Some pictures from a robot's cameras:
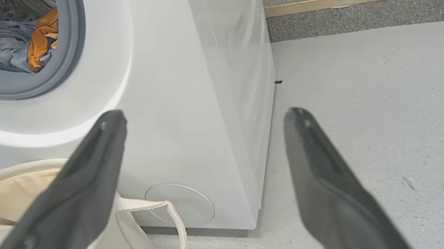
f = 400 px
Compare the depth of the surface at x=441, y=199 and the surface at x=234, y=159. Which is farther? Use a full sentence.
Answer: In terms of distance to the camera, between the surface at x=441, y=199 and the surface at x=234, y=159 the larger belongs to the surface at x=441, y=199.
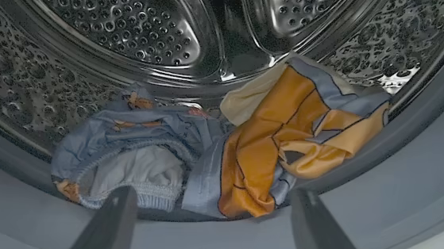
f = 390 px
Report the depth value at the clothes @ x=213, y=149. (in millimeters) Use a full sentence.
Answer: From the lens, the clothes @ x=213, y=149 are about 289 mm away.
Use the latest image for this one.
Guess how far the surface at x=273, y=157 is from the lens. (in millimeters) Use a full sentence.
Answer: As far as I can tell, the surface at x=273, y=157 is 266 mm from the camera.
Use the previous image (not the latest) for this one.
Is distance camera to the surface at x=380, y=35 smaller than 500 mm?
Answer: No.
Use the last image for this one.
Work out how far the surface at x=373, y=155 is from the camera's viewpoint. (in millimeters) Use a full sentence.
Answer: The surface at x=373, y=155 appears at a camera distance of 255 mm.
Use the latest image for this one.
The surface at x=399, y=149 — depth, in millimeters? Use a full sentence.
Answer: Looking through the camera, the surface at x=399, y=149 is about 242 mm away.
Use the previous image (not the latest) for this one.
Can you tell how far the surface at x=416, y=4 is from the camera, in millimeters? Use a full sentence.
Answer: The picture puts the surface at x=416, y=4 at a depth of 969 mm.
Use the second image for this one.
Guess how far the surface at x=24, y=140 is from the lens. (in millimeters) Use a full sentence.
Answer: Looking through the camera, the surface at x=24, y=140 is about 253 mm away.
